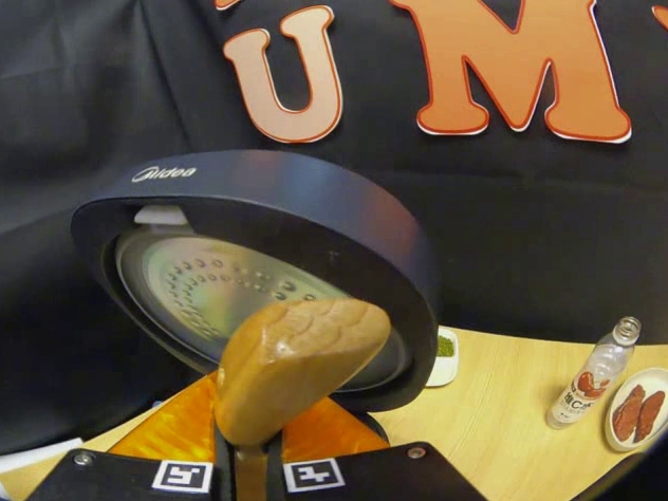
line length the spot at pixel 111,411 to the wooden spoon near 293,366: 1048 millimeters
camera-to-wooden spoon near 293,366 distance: 75 millimeters
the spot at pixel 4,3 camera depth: 304 millimeters
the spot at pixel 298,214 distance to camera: 98 millimeters
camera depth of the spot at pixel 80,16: 525 millimeters
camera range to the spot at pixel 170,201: 105 millimeters
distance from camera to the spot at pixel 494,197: 513 millimeters
